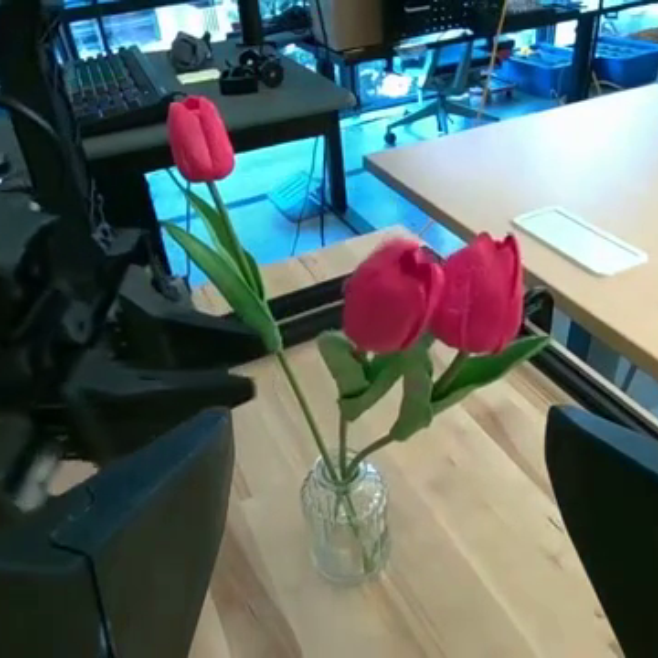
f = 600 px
Should someone behind the camera, looking the same way, grab the green leaf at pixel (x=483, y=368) with their left or right hand to avoid reaching across their body?
A: left B: right
B
If each half of the frame held a separate inventory, which half's inventory, right or left, would be missing the green leaf?
A: right B: left
B
